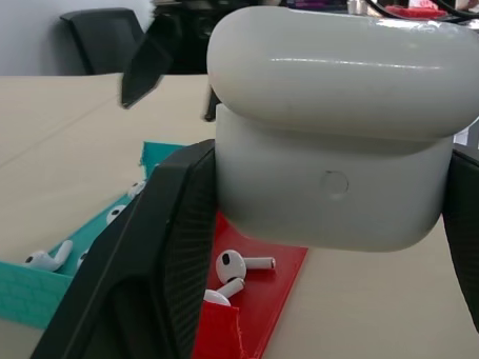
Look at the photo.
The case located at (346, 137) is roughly 1.9 inches across.
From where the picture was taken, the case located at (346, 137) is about 3.3 inches away.
